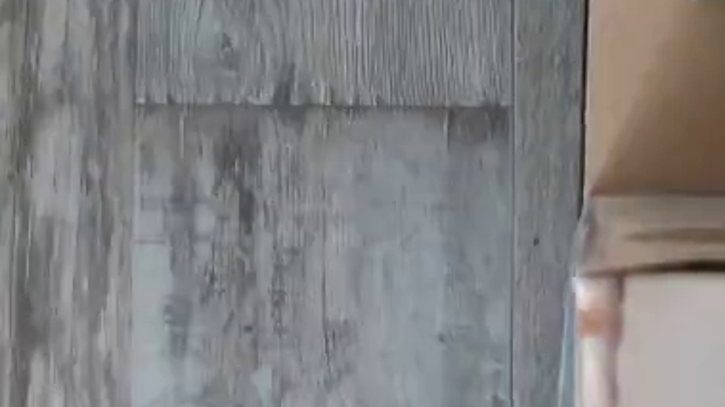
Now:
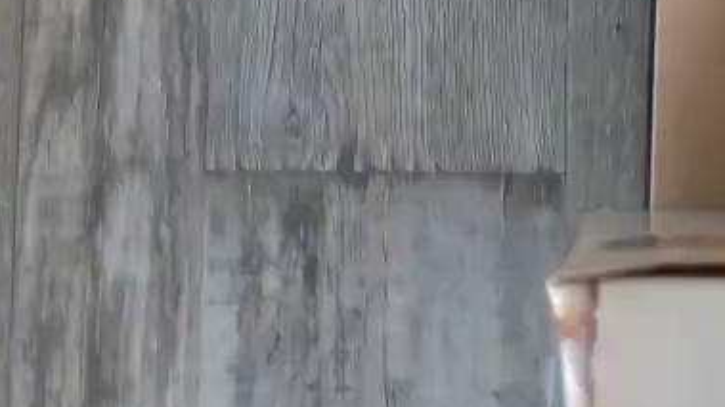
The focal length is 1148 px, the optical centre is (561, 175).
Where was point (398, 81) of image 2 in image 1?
[337, 10]
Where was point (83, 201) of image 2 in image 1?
[10, 136]
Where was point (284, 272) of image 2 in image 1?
[218, 210]
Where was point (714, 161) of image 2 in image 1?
[652, 86]
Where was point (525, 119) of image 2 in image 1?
[469, 50]
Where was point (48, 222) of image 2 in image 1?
out of view
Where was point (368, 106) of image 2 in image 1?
[305, 36]
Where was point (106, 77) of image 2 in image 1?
[32, 6]
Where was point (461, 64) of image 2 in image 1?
out of view
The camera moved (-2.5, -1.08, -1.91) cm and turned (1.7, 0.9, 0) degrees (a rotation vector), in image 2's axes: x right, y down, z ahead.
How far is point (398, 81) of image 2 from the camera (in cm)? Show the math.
Same point in image 1: (337, 10)
Lens distortion: small
Without the rotation = (337, 10) rotated by (-1.7, -0.9, 0) degrees = (319, 44)
Parallax in x = 319 - 398 = -79 px
Pixels from centre = 319 - 561 = -242 px
Depth = (focal length × move right - pixels from centre × move ahead) / parallax = (1148 × (-2.5) - (-242) × (-1.91)) / (-79) = (-2870 - 462.22) / (-79) = -3332.22 / (-79) = 42.2 cm
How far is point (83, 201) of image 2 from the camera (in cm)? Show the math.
Same point in image 1: (10, 136)
Lens distortion: small
Without the rotation = (10, 136) rotated by (-1.7, -0.9, 0) degrees = (-12, 170)
Parallax in x = -12 - 83 = -95 px
Pixels from centre = -12 - 561 = -573 px
Depth = (focal length × move right - pixels from centre × move ahead) / parallax = (1148 × (-2.5) - (-573) × (-1.91)) / (-95) = (-2870 - 1094.43) / (-95) = -3964.43 / (-95) = 41.7 cm
